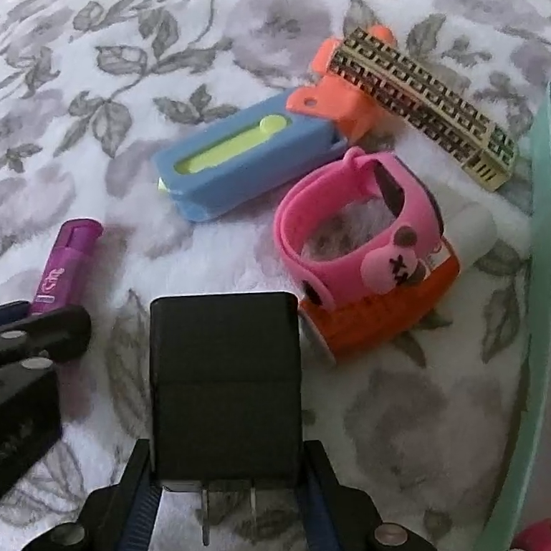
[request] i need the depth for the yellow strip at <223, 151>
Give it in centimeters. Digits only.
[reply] 15.4
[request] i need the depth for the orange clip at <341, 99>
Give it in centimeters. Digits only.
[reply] 14.4
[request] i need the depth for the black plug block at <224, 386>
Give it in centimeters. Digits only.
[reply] 11.0
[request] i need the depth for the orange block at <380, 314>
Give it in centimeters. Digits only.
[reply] 11.9
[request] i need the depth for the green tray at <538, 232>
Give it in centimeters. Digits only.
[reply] 12.0
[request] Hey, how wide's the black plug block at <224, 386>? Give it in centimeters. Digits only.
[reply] 3.8
